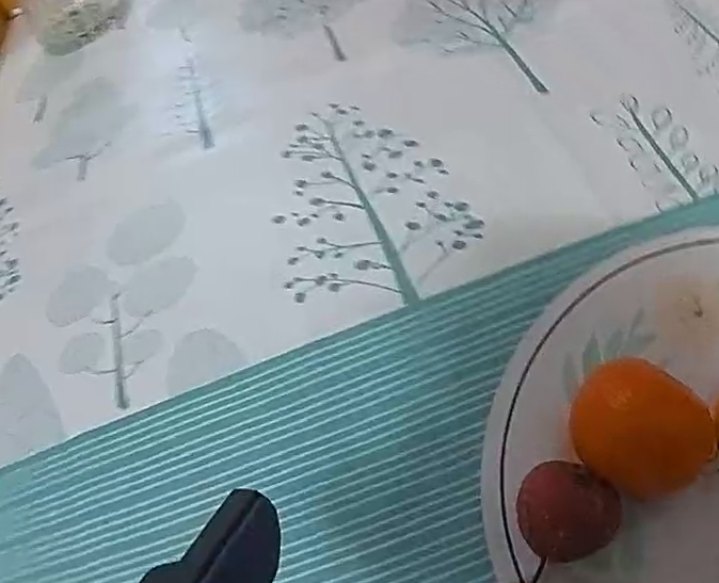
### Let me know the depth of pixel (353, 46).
Pixel (353, 46) sits about 35.2 centimetres away.

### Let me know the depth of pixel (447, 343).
Pixel (447, 343) sits about 24.0 centimetres away.

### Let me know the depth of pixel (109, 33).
Pixel (109, 33) sits about 43.6 centimetres away.

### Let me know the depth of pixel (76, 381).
Pixel (76, 381) sits about 27.3 centimetres away.

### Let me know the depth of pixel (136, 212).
Pixel (136, 212) sits about 31.9 centimetres away.

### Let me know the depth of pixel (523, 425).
Pixel (523, 425) sits about 21.7 centimetres away.

